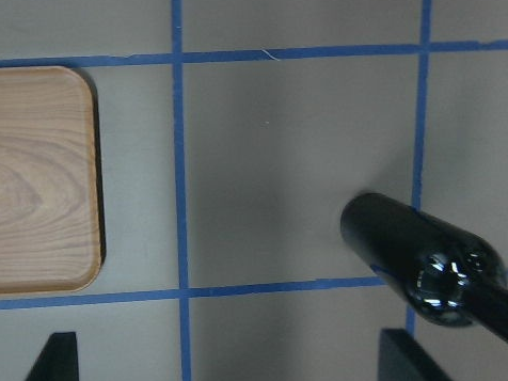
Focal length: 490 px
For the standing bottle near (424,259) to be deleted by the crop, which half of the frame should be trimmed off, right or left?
right

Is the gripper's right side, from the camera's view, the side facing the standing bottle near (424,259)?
yes

